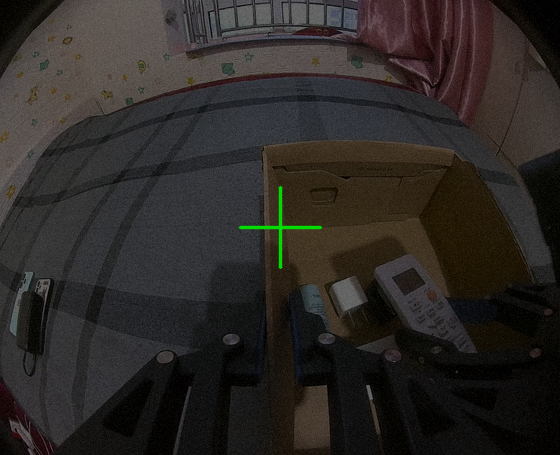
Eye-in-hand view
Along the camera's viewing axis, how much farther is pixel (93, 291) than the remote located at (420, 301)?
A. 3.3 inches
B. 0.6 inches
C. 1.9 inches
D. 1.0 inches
A
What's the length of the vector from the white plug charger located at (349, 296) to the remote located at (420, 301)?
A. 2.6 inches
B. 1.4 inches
A
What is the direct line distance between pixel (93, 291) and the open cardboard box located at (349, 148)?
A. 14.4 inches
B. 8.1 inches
A
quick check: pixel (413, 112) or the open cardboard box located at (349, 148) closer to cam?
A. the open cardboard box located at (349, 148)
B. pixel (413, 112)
A
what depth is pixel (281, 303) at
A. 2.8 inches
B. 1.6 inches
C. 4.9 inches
C
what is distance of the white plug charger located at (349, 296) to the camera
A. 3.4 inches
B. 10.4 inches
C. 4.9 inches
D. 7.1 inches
D
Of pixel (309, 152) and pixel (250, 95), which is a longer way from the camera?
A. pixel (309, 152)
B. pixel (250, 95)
B
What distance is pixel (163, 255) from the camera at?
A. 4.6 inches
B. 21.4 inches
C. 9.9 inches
C
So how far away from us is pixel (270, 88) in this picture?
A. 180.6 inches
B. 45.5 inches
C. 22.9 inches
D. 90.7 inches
C
